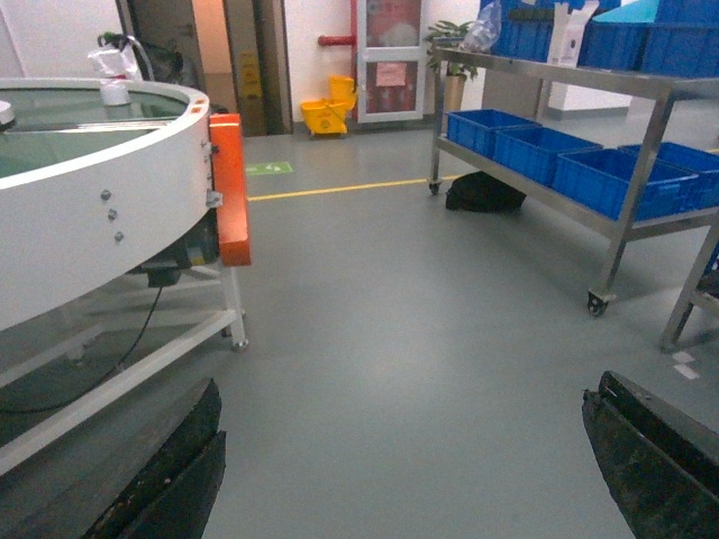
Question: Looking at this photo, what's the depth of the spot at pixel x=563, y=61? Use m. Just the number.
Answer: 1.913

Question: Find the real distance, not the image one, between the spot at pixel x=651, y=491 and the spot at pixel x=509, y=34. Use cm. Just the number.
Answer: 257.1

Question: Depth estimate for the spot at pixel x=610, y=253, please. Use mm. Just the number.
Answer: 1717

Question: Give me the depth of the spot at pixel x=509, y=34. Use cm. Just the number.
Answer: 222.8

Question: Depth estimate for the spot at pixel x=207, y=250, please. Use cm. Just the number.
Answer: 126.9

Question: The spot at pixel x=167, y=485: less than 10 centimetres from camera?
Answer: yes

